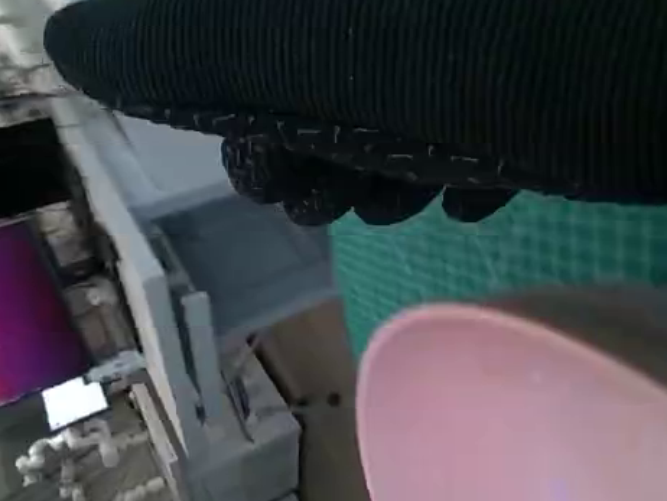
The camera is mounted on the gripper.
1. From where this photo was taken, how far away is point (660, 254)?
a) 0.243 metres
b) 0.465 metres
a) 0.243 metres
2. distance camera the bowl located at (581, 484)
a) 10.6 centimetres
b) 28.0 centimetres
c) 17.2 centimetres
c) 17.2 centimetres
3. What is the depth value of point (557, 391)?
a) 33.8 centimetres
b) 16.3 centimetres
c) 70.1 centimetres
b) 16.3 centimetres
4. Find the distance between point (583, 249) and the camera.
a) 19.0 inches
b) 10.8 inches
b) 10.8 inches
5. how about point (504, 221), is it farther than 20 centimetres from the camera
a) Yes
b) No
a) Yes
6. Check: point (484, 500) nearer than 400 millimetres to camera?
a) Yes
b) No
a) Yes
